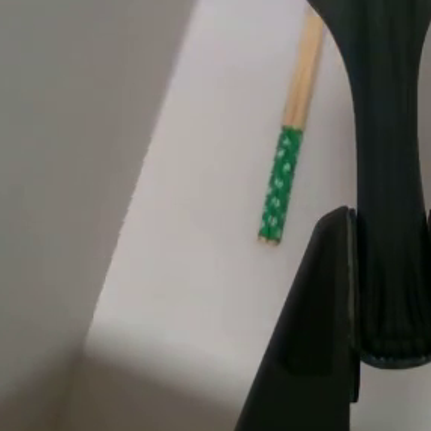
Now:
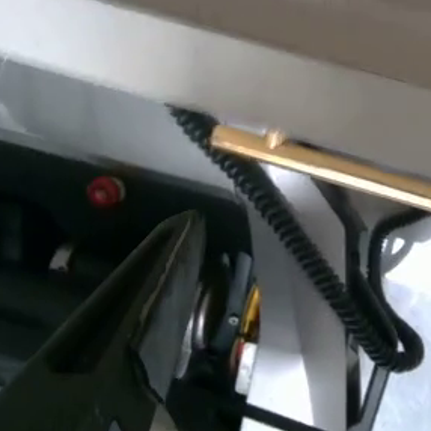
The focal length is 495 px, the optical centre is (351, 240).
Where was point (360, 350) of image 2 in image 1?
out of view
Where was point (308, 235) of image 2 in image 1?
out of view
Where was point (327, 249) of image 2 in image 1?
out of view
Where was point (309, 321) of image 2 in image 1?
out of view
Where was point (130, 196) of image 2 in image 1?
out of view
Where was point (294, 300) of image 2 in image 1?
out of view
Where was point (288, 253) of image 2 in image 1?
out of view
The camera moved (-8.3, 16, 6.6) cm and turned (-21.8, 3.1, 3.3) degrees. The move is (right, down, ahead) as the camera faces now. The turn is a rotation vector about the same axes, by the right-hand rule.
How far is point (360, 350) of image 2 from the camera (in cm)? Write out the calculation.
Match in image 1: out of view, so can't triangulate
Depth ≈ 52.2 cm
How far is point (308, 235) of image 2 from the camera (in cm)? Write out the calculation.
Match in image 1: out of view, so can't triangulate
Depth ≈ 45.5 cm
